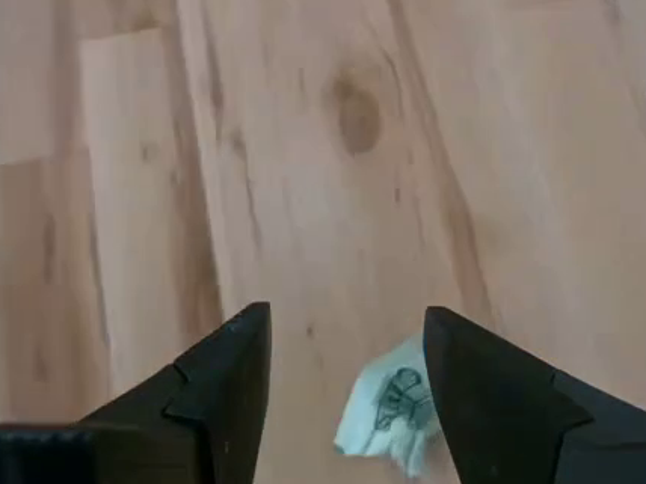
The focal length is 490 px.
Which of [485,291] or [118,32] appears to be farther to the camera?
[118,32]

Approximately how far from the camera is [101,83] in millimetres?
205

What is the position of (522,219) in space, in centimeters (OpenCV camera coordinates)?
(7.8, -0.9, 19.4)

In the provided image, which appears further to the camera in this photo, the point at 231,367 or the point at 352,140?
the point at 352,140

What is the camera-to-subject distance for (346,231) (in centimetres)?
19.2

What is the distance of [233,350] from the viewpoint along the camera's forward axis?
0.080 meters

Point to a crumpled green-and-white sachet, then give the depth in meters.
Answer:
[390,419], 0.173 meters

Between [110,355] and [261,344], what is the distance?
118 mm

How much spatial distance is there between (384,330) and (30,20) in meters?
0.203

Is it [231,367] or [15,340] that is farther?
[15,340]

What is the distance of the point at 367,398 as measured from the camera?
6.97 inches

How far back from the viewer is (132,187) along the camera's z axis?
0.641ft

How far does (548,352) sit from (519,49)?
126 mm

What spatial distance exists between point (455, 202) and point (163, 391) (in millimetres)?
154

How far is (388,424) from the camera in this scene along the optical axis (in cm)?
17.3

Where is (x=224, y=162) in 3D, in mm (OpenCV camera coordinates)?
(-40, -32, 198)

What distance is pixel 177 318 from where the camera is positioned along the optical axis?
0.607 ft

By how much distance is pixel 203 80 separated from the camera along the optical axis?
0.674ft
